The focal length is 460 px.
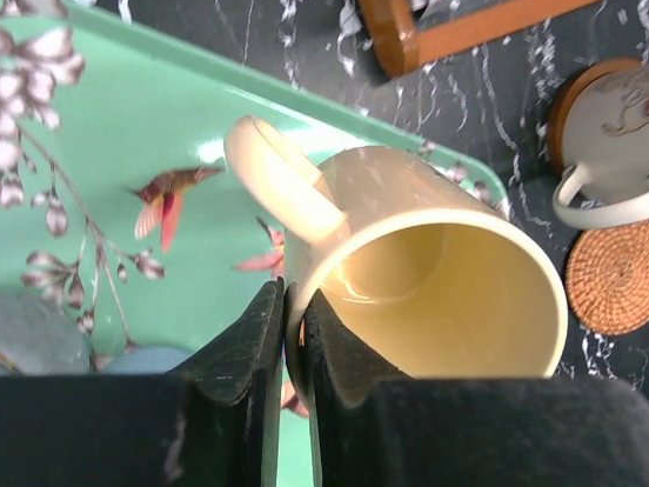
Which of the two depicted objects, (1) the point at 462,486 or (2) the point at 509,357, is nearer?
(1) the point at 462,486

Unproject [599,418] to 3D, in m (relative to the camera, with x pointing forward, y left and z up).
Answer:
(0.033, -0.019, -0.012)

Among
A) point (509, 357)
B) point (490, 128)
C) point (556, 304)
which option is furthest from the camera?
point (490, 128)

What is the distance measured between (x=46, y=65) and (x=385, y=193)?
0.247m

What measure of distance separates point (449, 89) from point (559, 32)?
100 mm

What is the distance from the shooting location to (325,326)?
0.337ft

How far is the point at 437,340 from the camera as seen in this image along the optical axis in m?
0.185

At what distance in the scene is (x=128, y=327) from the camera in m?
0.304

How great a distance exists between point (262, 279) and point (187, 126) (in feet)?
0.375

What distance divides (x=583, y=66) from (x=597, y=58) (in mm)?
14

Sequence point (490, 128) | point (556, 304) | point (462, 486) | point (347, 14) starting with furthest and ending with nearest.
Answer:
point (490, 128) → point (347, 14) → point (556, 304) → point (462, 486)

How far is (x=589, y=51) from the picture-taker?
36.2 centimetres

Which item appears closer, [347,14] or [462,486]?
[462,486]

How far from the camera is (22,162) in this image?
273 millimetres

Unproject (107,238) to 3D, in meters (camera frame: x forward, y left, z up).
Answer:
(0.292, 0.141, 0.003)

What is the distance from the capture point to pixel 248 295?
0.321m

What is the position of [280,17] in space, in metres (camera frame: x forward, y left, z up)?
(0.302, 0.030, 0.151)

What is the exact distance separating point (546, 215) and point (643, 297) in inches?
4.72

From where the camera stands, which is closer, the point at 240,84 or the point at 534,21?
the point at 240,84

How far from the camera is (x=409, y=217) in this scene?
12.0cm

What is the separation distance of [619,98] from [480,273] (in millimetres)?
217

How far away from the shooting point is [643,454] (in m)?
0.033

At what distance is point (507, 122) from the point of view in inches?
13.96
